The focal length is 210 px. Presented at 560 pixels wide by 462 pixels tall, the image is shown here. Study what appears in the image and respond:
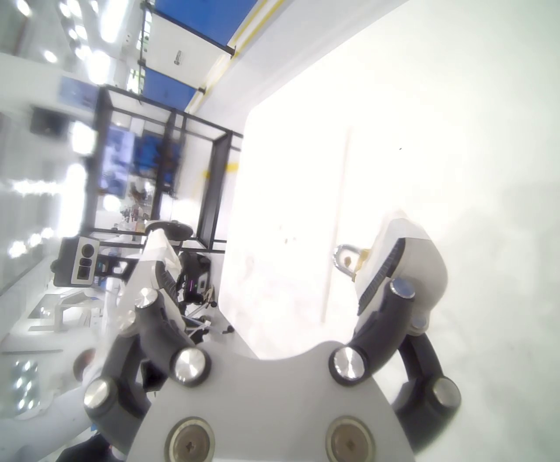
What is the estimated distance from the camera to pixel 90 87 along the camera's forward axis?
299.3 cm

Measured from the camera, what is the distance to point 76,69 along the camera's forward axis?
2824mm

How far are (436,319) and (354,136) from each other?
24.8 centimetres

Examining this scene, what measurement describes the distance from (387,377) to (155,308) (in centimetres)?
26.5

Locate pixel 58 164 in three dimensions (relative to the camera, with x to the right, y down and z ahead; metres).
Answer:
(-3.533, -0.929, 3.169)

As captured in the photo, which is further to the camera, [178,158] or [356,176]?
[178,158]

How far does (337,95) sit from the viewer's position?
0.344m

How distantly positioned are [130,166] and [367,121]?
147.66 inches

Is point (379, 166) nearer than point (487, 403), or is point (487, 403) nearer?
point (487, 403)

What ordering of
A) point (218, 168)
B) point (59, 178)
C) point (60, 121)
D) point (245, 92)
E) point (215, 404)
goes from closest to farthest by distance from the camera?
point (215, 404) < point (218, 168) < point (245, 92) < point (60, 121) < point (59, 178)

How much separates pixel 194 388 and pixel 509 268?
236 millimetres

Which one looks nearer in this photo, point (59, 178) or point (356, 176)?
point (356, 176)

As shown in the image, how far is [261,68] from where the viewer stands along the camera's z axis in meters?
2.126

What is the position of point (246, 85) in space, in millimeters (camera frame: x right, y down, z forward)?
(-364, -1576, 2398)

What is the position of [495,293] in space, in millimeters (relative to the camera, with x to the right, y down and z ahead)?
(182, 60, 164)

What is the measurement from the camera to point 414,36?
0.245 metres

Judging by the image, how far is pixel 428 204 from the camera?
21.7cm

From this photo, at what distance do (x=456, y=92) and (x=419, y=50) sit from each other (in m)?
0.083

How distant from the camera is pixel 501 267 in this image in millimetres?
163

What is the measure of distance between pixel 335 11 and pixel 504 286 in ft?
6.254

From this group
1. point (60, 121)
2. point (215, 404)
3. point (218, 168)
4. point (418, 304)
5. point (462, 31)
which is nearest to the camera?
point (215, 404)

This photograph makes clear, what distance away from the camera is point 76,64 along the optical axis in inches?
110.33

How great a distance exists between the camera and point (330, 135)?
1.128 ft
